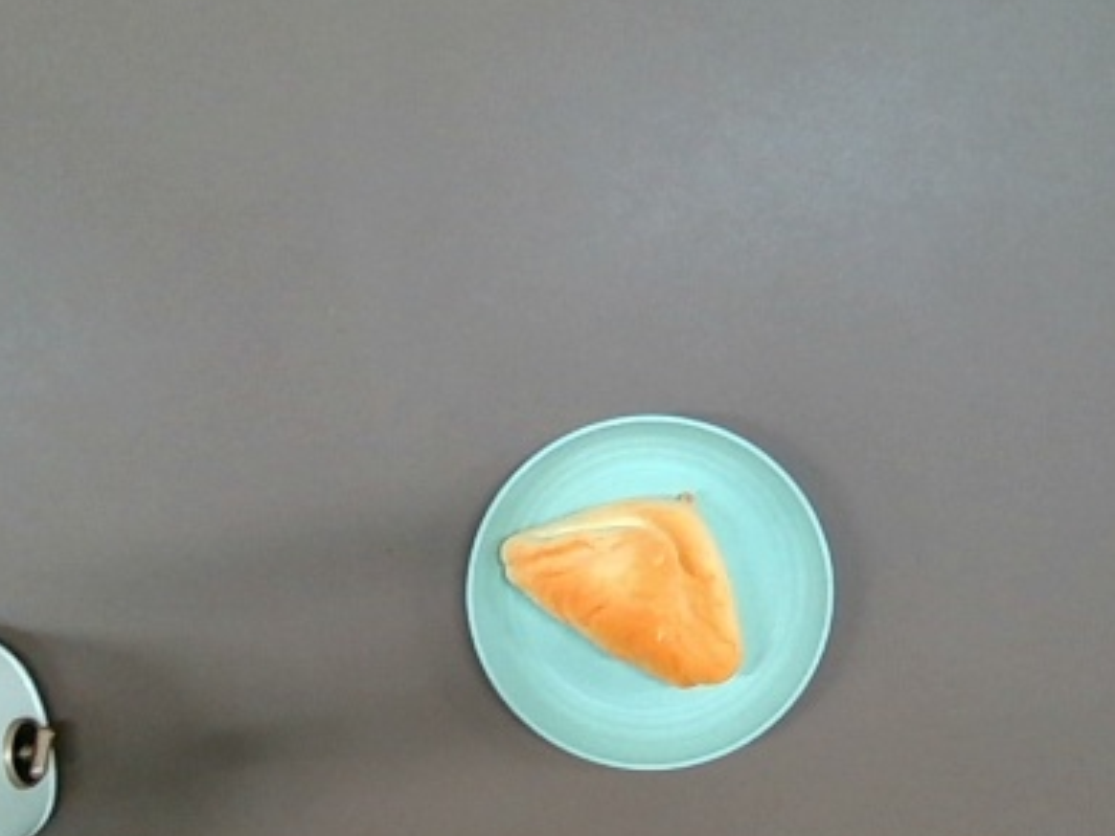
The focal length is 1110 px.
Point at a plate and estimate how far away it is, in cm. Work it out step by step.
Position in the image: (579, 696)
Endpoints: (466, 593), (831, 593)
Size in pixels = 831 − 466 = 365 px
Actual size ≈ 20.2 cm
Distance = focal length × actual size ÷ size in pixels = 1110 × 20.2 ÷ 365 = 61.4 cm
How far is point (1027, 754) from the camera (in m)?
0.645
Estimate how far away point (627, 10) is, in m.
0.569
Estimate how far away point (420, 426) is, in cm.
61.5
